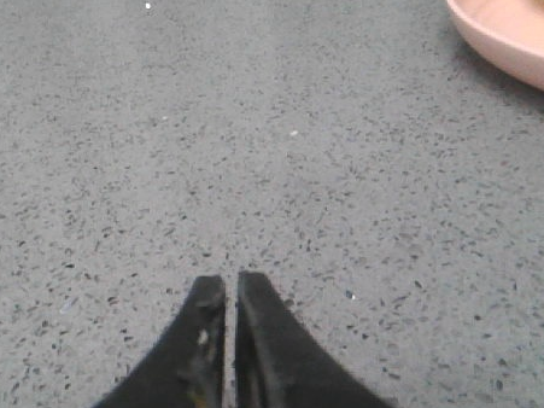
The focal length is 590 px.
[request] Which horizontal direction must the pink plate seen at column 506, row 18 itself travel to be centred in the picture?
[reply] left
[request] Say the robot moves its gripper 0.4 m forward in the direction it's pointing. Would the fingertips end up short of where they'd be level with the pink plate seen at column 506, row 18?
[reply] nope
